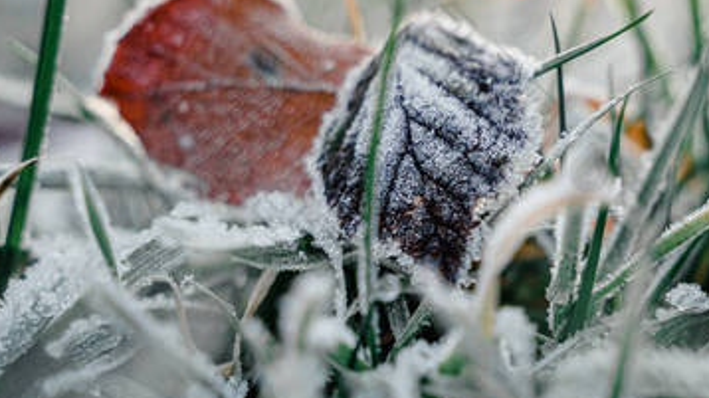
the blade of grass seen at column 50, row 38 range from camera: 17.9 centimetres
